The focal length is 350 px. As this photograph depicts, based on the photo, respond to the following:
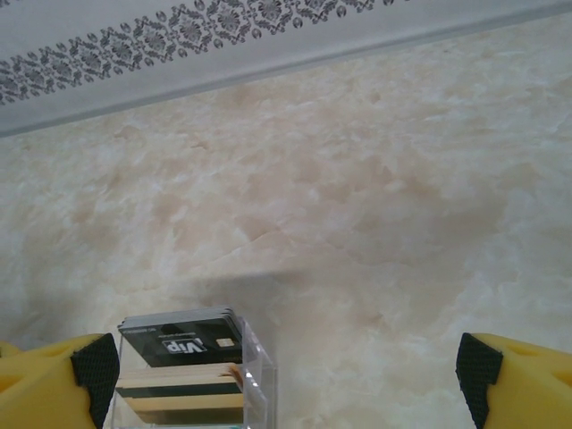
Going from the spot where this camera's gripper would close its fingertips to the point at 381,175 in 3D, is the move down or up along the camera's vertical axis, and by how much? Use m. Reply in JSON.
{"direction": "up", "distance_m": 0.078}

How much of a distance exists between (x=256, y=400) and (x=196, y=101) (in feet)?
1.39

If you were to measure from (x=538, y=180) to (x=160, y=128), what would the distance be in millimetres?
462

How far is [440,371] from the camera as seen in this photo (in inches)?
9.67

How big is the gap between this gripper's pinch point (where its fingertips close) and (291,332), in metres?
0.21

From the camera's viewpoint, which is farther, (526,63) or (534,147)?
(526,63)

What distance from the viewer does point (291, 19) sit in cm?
46.6

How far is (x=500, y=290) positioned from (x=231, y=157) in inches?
12.24

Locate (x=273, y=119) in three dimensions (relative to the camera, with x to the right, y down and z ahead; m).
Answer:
(-0.017, -0.125, 0.444)

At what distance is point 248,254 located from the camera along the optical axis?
13.67 inches

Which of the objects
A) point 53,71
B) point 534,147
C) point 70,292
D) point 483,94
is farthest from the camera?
point 53,71

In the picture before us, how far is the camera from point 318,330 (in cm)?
28.7

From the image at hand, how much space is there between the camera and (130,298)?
0.36 meters

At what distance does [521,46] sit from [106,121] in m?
0.58

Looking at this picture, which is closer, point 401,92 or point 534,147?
point 534,147

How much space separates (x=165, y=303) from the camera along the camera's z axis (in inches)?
13.62

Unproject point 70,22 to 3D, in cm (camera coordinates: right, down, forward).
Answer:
(-30.8, -27.8, 49.5)

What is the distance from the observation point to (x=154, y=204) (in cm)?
42.7

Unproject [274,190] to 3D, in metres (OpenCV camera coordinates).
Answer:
(-0.012, -0.030, 0.380)

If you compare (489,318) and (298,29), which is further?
(298,29)

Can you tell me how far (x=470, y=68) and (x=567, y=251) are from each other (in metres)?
0.23

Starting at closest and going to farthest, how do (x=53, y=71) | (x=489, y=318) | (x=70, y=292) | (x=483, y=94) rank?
(x=489, y=318)
(x=483, y=94)
(x=70, y=292)
(x=53, y=71)

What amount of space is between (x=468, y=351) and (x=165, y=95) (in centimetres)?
57.3

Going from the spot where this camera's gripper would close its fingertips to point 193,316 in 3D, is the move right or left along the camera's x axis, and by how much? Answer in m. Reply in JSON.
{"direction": "left", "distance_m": 0.063}

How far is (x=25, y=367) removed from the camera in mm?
72

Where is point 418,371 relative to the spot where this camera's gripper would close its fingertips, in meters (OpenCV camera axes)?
(0.094, 0.074, 0.156)

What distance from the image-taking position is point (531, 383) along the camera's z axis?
66 mm
